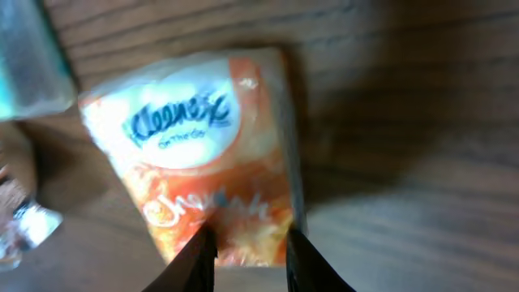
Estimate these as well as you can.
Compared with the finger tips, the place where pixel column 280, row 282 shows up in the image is lower.
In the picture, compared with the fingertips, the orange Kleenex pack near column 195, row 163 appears higher.
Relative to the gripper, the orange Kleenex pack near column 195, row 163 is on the left.
